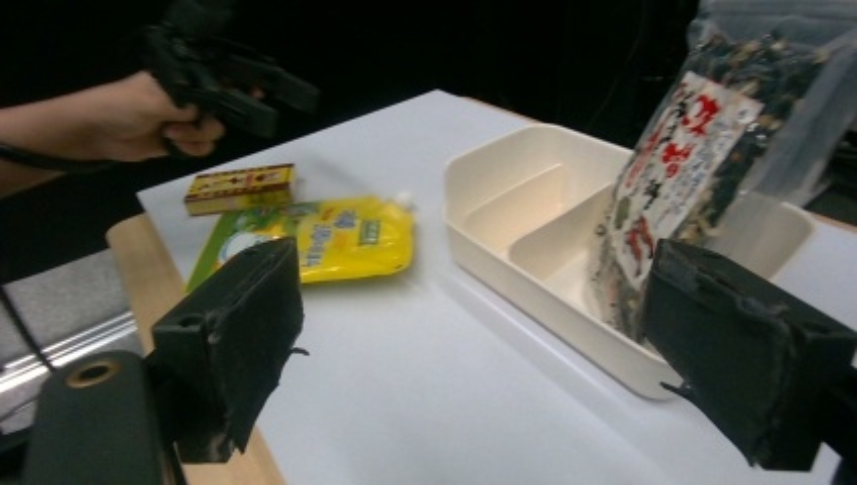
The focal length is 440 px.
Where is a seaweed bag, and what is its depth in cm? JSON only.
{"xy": [750, 120], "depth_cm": 21.3}
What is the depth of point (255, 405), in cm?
7.4
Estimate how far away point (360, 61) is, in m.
1.390
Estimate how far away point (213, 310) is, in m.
0.065
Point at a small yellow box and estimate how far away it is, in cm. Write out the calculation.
Pixel: (227, 190)
Endpoints: (184, 196), (292, 182)
Size in pixels = sqrt((292 - 184)**2 + (196 - 182)**2) = 109 px
Actual size ~ 12.5 cm
Depth = focal length * actual size / size in pixels = 440 * 12.5 / 109 = 50.5 cm
